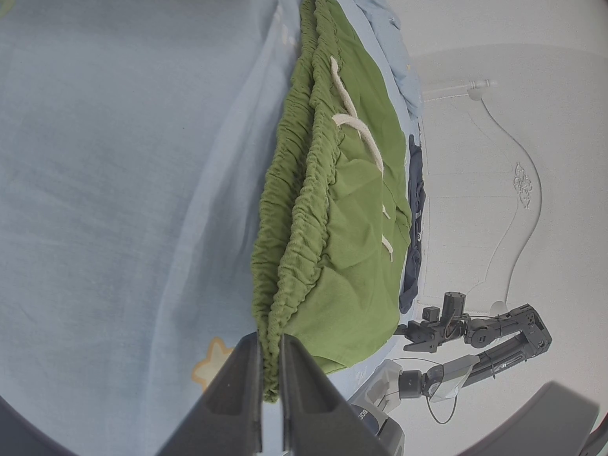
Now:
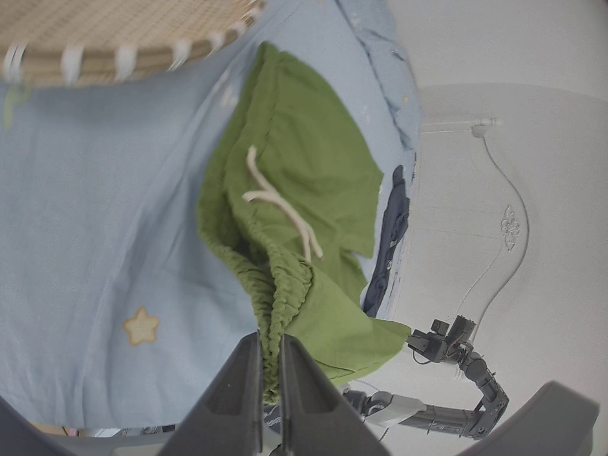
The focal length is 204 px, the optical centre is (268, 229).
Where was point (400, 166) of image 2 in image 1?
[411, 135]
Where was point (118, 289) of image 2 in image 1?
[184, 316]
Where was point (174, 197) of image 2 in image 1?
[253, 149]
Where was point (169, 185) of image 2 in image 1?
[245, 129]
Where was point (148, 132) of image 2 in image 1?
[209, 50]
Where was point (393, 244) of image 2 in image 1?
[418, 215]
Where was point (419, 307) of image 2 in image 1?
[447, 277]
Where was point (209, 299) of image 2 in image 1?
hidden
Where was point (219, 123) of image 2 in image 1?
[287, 59]
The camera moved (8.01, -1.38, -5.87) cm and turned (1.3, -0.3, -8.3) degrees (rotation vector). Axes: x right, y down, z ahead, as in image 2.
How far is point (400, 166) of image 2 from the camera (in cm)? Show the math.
Same point in image 1: (411, 135)
Lens distortion: too large to triangulate
Estimated depth ≈ 74.2 cm
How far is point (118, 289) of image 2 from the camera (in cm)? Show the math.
Same point in image 1: (184, 316)
Lens distortion: too large to triangulate
Estimated depth ≈ 14.0 cm
